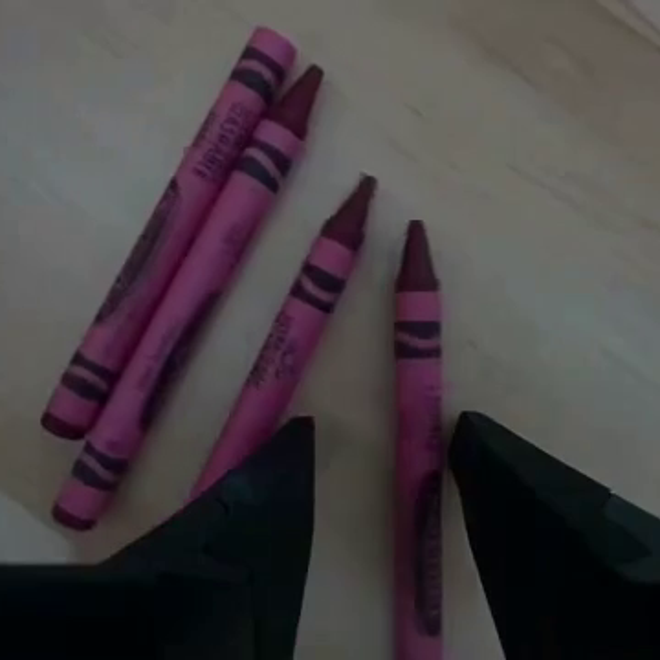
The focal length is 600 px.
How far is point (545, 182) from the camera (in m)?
0.104
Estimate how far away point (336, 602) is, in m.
0.107
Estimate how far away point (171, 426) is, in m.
0.107
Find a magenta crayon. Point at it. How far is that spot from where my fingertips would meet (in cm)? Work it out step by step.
Where the fingertips would meet: at (394, 433), depth ≈ 10.9 cm
Magenta crayon: at (112, 338), depth ≈ 10.2 cm
Ahead = object depth - fingertip depth = 10.2 - 10.9 = -0.7 cm
Right of the fingertips ≈ -4.9 cm
Down from the fingertips ≈ -1.7 cm
Distance = √(ahead² + right² + down²) = √((-0.7)² + (-4.9)² + (-1.7)²) = 5.2 cm
